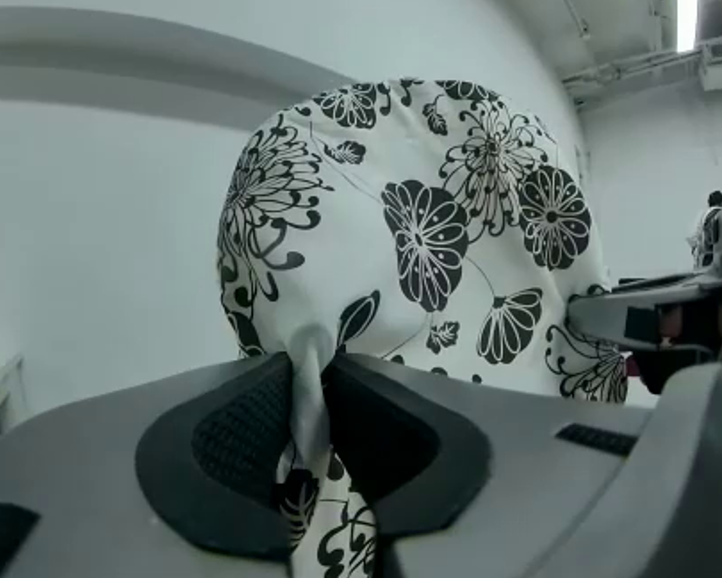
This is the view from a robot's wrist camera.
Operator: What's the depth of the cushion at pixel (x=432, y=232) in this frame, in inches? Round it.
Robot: 6
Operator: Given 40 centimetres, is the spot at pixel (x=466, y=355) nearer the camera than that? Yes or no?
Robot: yes
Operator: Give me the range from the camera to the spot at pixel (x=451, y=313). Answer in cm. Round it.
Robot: 17
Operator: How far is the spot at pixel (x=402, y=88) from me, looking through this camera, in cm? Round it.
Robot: 17
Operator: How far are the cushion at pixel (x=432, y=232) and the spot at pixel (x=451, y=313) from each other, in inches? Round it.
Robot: 2
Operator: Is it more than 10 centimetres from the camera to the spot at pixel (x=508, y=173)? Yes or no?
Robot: yes
